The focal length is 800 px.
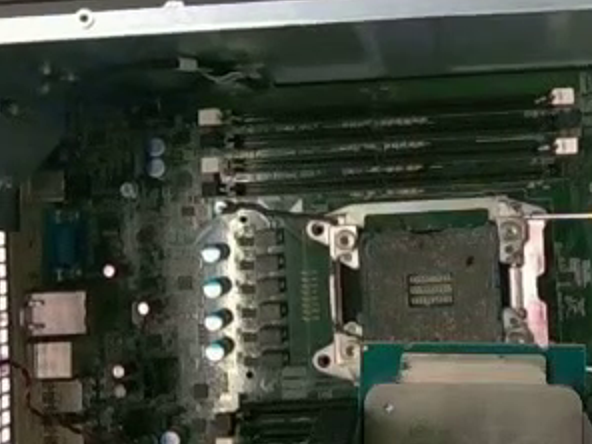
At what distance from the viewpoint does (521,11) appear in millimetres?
187

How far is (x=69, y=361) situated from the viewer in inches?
13.31

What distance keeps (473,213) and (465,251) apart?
0.02m

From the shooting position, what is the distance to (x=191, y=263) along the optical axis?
0.36 metres

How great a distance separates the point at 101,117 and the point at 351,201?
0.12 m

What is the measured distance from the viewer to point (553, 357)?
16.2 centimetres

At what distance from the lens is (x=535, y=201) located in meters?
0.33

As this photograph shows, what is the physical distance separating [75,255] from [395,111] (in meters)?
0.15

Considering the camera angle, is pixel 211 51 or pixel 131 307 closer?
pixel 211 51

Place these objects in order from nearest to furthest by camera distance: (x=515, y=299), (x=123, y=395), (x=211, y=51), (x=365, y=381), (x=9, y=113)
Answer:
(x=365, y=381) → (x=9, y=113) → (x=211, y=51) → (x=515, y=299) → (x=123, y=395)

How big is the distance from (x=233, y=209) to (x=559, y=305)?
145 mm

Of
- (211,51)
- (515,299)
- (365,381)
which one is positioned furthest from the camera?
(515,299)

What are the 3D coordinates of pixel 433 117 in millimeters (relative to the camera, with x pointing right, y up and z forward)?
(59, 45, 335)

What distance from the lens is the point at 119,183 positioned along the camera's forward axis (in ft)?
1.19

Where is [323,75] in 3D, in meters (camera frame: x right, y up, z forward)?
(0.012, 0.064, 0.343)

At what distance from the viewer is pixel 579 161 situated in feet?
1.05

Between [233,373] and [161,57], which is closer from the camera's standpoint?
[161,57]

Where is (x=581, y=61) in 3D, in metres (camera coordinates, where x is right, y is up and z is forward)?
(0.118, 0.067, 0.313)

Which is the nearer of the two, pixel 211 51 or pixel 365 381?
pixel 365 381

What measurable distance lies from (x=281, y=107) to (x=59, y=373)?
0.14m

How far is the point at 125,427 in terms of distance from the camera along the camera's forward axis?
1.182ft

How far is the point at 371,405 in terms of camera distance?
0.523 ft

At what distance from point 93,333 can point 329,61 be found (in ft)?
0.49
